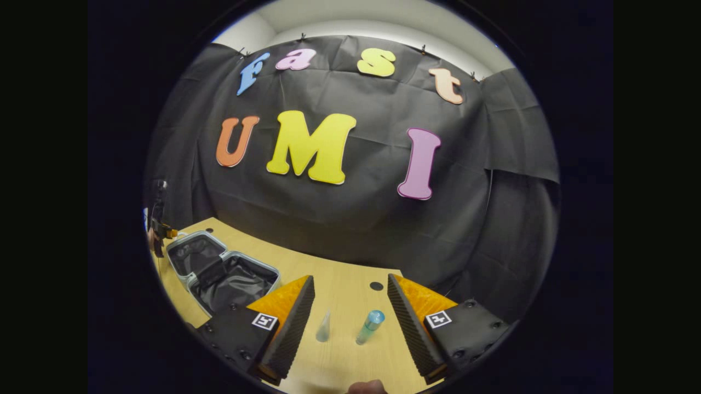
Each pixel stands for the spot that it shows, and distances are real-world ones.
the point at (361, 189)–the point at (269, 168) distance: 41.0 cm
the point at (360, 268)–the point at (432, 251) distance: 36.3 cm
the point at (306, 90)–the point at (468, 248) distance: 118.5 cm
nearer of the point at (432, 251) and the point at (306, 90): The point at (306, 90)
the point at (327, 159) depth from viewpoint: 69.9 cm
estimated depth of the point at (361, 189): 71.1 cm
the point at (269, 168) depth: 71.3 cm
